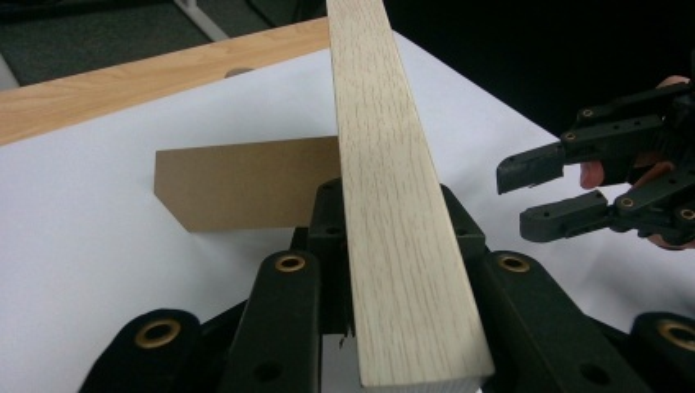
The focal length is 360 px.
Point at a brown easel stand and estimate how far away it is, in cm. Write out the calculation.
Pixel: (248, 192)
Edge pixels: (244, 144), (251, 228)
Size in pixels = √((251 − 244)² + (228 − 144)²) = 84 px
Physical size ≈ 5.8 cm
Distance = focal length × physical size / size in pixels = 360 × 5.8 / 84 = 24.9 cm
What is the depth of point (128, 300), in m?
0.226
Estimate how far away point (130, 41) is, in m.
1.411
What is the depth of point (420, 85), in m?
0.465
